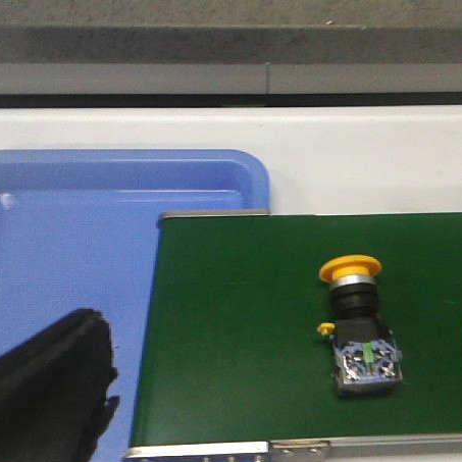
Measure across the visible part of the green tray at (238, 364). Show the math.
Real span ≈ 14.8 cm
Edges: (369, 215), (371, 443)
Span in pixels = √((371 - 369)² + (443 - 215)²) = 228 px
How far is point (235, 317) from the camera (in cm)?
31.1
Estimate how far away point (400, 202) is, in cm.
44.2
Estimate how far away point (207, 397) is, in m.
0.285
